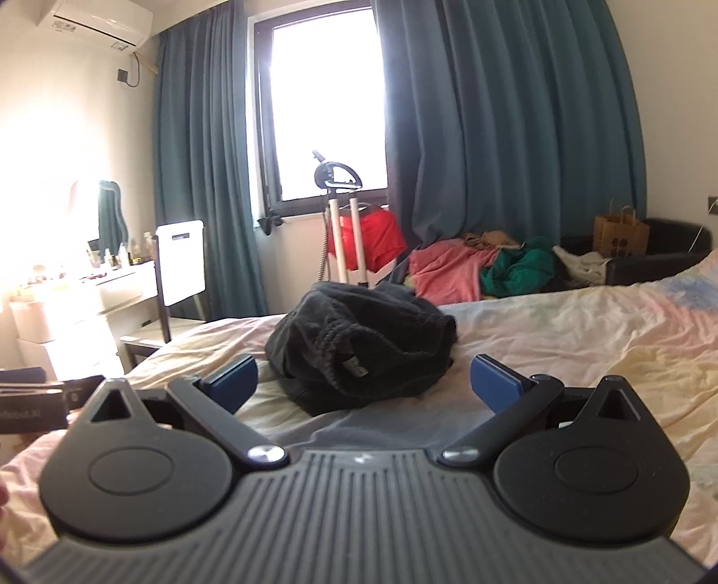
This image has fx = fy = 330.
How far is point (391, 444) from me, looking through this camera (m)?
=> The camera sees point (391, 444) at a depth of 0.37 m.
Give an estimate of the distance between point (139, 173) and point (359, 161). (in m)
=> In the real scene, point (139, 173) and point (359, 161) are separated by 1.47 m, point to point.
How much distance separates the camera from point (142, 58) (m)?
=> Relative to the camera, point (142, 58) sits at a depth of 1.58 m.
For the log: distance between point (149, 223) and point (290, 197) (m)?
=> The vector from point (149, 223) to point (290, 197) has a length of 1.01 m.
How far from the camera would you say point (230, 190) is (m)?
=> The distance from the camera to point (230, 190) is 1.85 m.
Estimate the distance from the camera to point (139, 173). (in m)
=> The scene depth at point (139, 173) is 1.78 m.
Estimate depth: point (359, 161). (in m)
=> Along the camera's viewing axis, point (359, 161) is 1.88 m out.
